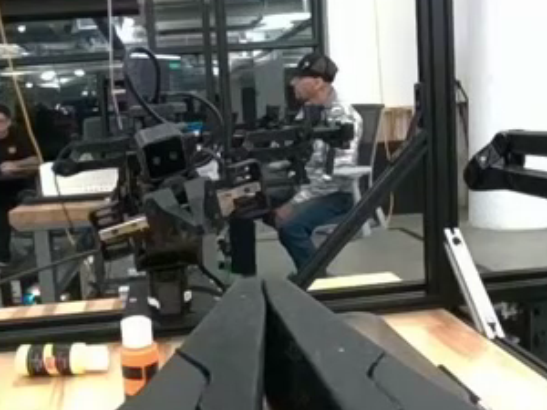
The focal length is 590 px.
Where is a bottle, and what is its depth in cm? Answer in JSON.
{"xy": [77, 359], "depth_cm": 67.1}
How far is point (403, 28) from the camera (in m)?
4.230
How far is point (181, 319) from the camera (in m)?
0.749
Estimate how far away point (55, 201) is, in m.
2.075
